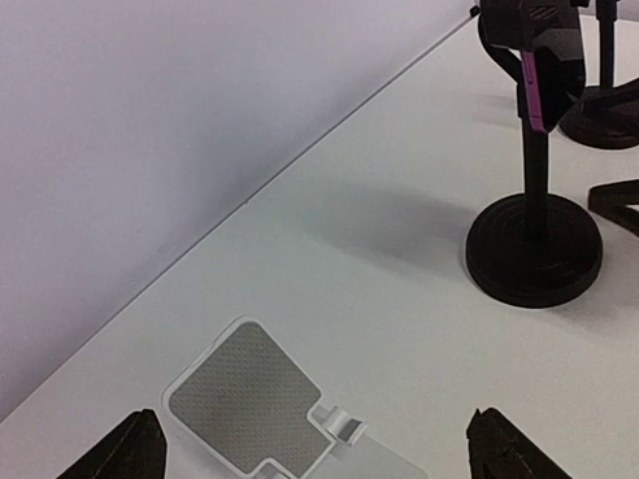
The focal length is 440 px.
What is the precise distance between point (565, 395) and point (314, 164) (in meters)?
0.373

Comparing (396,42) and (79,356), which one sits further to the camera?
(396,42)

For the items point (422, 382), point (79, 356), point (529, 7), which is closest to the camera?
point (529, 7)

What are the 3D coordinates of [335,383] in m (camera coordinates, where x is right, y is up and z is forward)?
(0.012, -0.103, 0.306)

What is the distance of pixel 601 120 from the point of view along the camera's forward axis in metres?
0.259

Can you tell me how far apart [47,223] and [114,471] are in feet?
1.256

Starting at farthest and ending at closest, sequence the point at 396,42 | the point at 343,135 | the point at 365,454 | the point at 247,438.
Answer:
the point at 396,42, the point at 343,135, the point at 365,454, the point at 247,438

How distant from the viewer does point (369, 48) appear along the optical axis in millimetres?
610

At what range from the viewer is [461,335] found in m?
0.300

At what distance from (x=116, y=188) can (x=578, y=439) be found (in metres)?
0.449

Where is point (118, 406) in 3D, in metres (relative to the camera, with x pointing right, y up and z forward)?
(-0.175, -0.150, 0.343)

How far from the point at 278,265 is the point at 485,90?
34.9cm

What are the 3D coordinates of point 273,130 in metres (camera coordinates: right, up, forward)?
(-0.057, 0.136, 0.537)

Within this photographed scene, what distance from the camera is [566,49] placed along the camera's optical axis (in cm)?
20.4

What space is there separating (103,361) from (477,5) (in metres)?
0.896

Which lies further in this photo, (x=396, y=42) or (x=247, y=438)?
(x=396, y=42)

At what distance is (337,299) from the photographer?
1.186 ft

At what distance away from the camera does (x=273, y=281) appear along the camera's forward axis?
0.400 metres

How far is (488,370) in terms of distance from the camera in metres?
0.274

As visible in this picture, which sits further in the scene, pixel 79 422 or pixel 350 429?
pixel 79 422

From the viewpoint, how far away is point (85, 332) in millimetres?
437

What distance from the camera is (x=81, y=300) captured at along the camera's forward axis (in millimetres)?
424

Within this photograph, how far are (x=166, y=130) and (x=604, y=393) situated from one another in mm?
453
